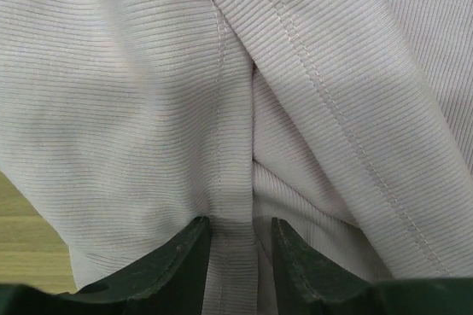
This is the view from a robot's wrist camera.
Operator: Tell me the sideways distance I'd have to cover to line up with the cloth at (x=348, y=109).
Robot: Right by 3.6 centimetres
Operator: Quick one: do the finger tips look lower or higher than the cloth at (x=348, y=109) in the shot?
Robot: Lower
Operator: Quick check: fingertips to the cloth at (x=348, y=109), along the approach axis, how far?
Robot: Around 0.5 centimetres
